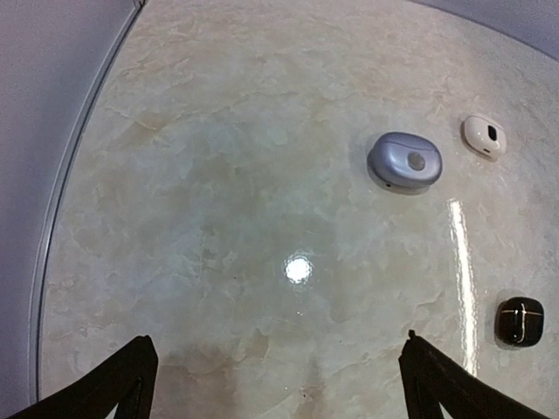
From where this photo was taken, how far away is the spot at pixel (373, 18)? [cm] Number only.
33.6
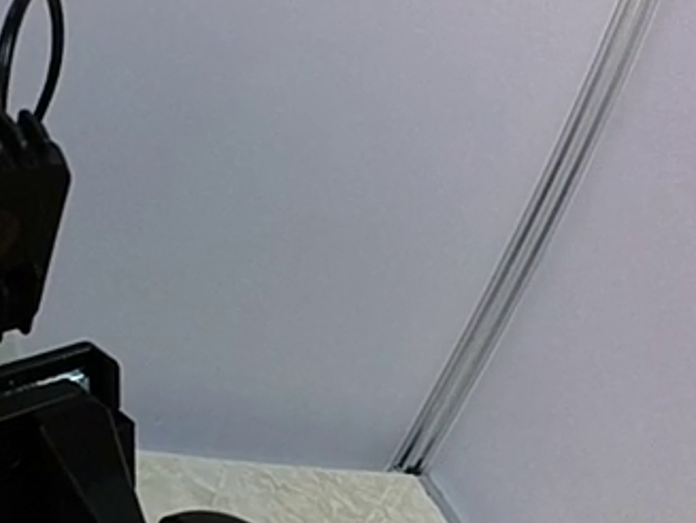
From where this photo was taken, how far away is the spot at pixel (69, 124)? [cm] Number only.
58.2
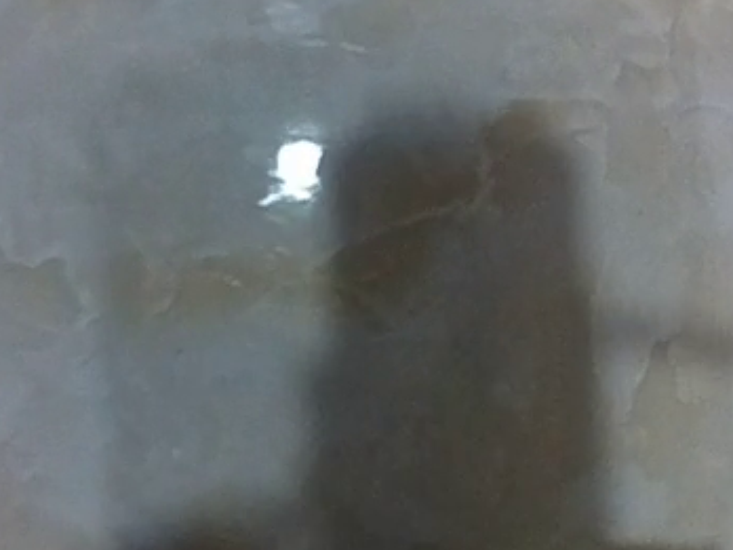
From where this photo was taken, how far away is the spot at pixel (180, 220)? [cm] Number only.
10.6
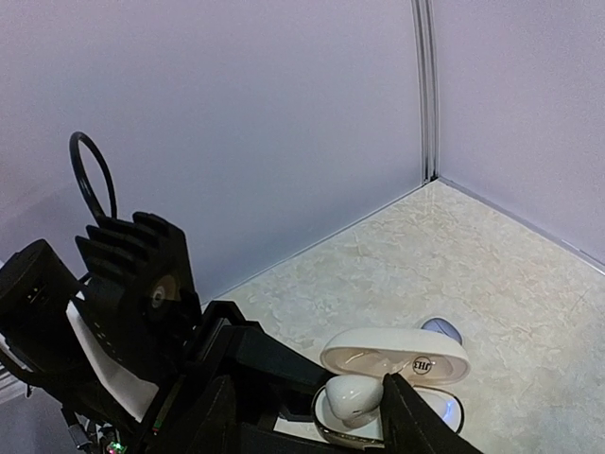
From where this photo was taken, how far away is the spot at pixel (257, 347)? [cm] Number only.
13.3
